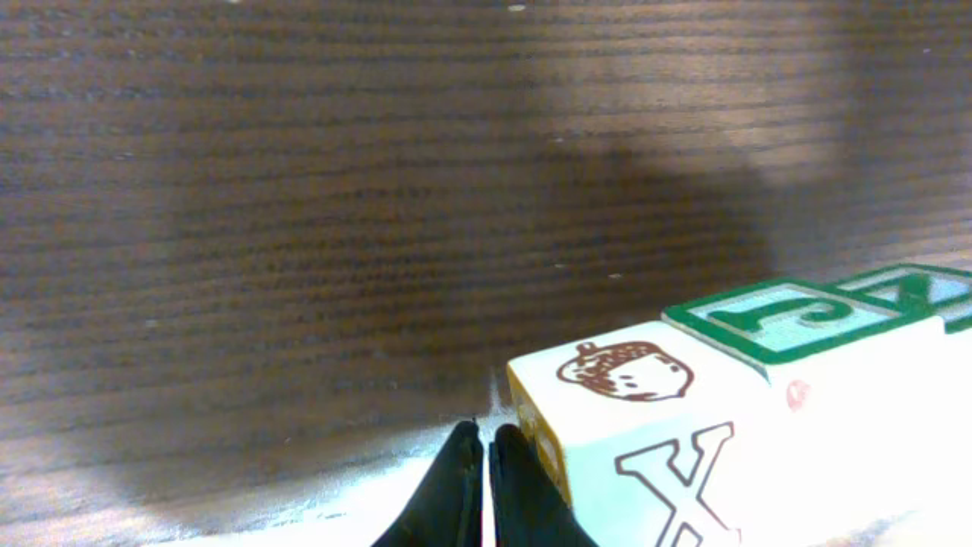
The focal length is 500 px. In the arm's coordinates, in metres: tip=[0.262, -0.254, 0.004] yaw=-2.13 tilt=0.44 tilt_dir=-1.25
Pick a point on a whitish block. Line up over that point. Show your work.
Whitish block: at (646, 418)
Going straight down, the gripper lands at: (469, 424)
Error right in the image: about 0.015 m
Error up in the image: about 0.017 m
Image right, in the arm's axes = (cos(yaw), sin(yaw)) = (cos(-2.13), sin(-2.13)) = (-0.531, -0.848)
Image up, in the arm's axes = (-sin(yaw), cos(yaw)) = (0.848, -0.531)
Move = error right * image right + error up * image up = 0.015 * (-0.531, -0.848) + 0.017 * (0.848, -0.531) = (0.006, -0.022) m
Goal = tip + move = (0.262, -0.254) + (0.006, -0.022) = (0.268, -0.276) m
Distance to move = sqrt(0.006^2 + (-0.022)^2) = 0.023 m
Lined up before the move (within 0.02 m)? 0.023 >= 0.02, so no
